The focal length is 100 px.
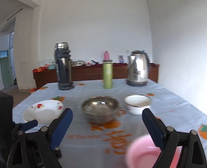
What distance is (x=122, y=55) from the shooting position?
256.8 centimetres

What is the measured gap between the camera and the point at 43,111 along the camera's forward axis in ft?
1.126

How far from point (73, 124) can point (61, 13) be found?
10.708 feet

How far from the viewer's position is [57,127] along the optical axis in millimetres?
73

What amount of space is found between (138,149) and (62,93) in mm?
544

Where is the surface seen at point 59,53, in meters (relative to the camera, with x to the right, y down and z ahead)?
(-0.292, -0.204, 0.559)

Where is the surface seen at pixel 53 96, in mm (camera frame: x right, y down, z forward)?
(-310, 79, 525)

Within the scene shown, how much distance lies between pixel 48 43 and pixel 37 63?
28.89 inches

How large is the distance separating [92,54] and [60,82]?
211.4 centimetres

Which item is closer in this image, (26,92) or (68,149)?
(68,149)

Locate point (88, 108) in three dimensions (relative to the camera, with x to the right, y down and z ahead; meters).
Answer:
(-0.054, 0.089, 0.330)

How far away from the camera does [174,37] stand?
4.700 ft

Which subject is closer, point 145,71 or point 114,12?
point 145,71

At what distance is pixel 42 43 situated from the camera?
2429mm

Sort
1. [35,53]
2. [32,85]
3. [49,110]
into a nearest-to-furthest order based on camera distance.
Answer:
1. [49,110]
2. [35,53]
3. [32,85]

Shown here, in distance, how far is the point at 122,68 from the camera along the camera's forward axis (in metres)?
2.307

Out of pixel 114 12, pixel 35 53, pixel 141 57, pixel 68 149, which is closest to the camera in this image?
pixel 68 149

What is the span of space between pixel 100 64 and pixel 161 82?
1.716 m

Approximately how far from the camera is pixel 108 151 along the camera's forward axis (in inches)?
7.47

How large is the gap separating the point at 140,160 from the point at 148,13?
3427mm

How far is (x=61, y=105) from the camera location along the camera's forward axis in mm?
347

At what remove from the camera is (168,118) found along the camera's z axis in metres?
0.271

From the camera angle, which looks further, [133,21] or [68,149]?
[133,21]
